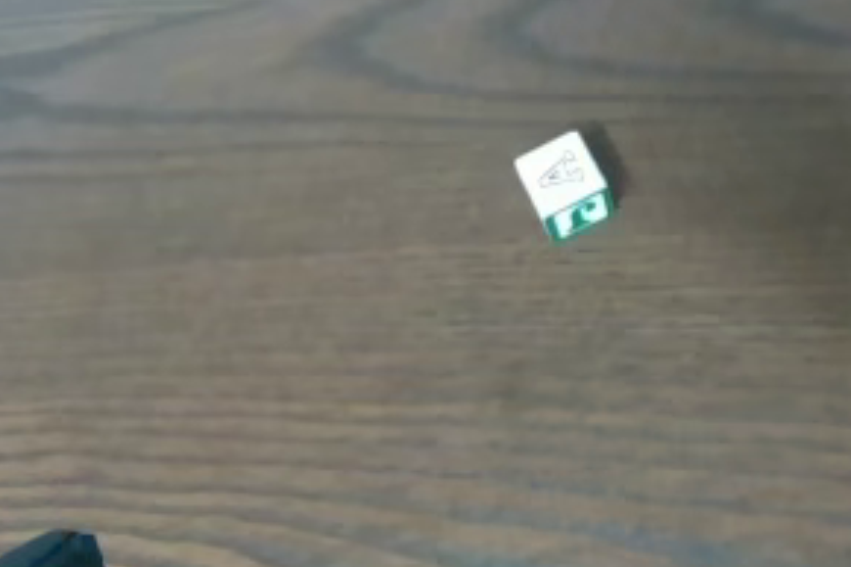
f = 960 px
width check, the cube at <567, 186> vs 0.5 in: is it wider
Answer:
yes
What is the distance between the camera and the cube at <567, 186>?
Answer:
approximately 39.1 cm
